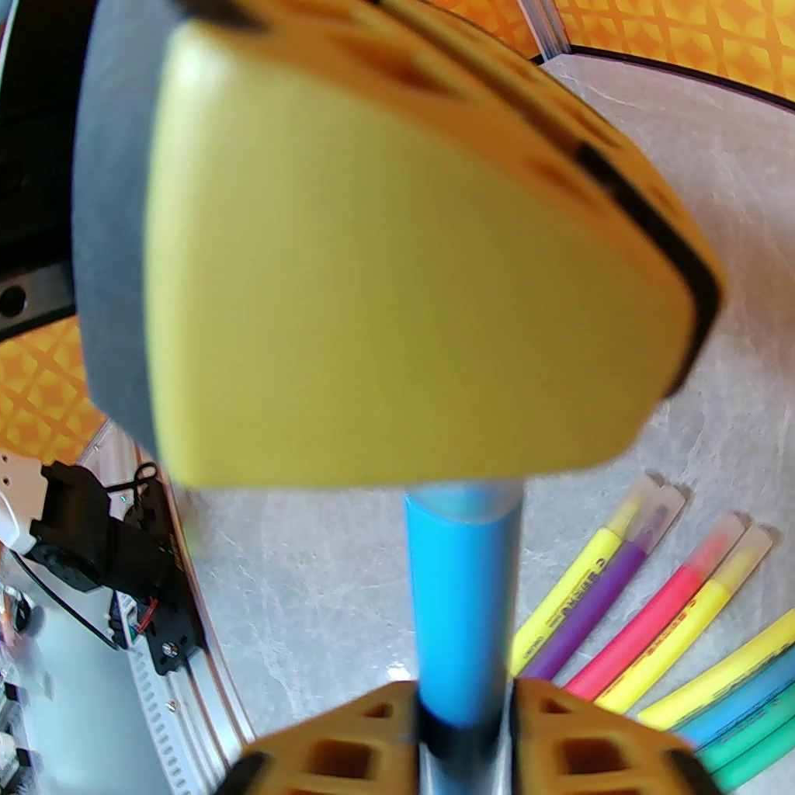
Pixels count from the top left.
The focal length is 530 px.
If this image were spun half a turn, would the gripper appear left of the blue pen located at x=718, y=719?
1: no 2: yes
1
Which side of the photo, bottom or top, should a crop start from so that the green pen located at x=763, y=755 disappears before the translucent cap located at x=753, y=545?
1: top 2: bottom
2
After a quarter turn clockwise of the image, which of the green pen located at x=763, y=755 or the translucent cap located at x=753, y=545 lies closer to the right edge?
1: the green pen 2: the translucent cap
2
